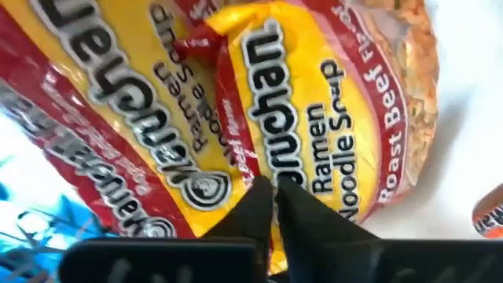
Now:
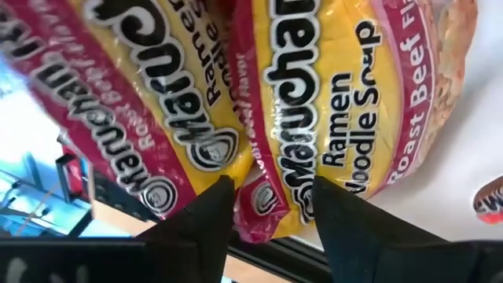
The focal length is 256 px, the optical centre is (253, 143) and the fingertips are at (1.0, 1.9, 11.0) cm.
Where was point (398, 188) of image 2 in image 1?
[397, 208]
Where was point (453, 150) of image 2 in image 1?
[449, 166]
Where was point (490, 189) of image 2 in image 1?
[493, 201]
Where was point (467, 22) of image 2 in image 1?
[425, 50]
